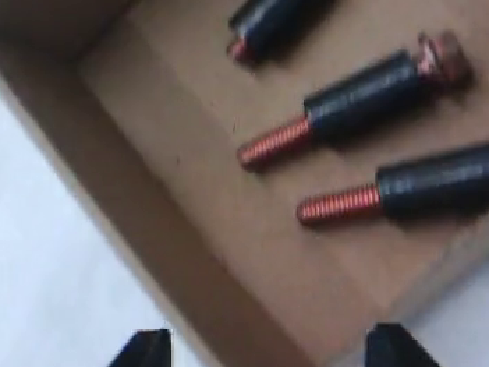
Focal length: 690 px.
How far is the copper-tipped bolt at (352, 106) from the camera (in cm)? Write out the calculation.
Actual span ≈ 7.3 cm
Edges: (242, 164), (461, 50)
Span in the image = √((461 − 242)² + (164 − 50)²) = 247 px
Depth = focal length × actual span / span in the image = 690 × 7.3 / 247 = 20.4 cm
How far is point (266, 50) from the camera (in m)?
0.224
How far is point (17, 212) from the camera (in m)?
0.255
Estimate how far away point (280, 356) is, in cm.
19.1
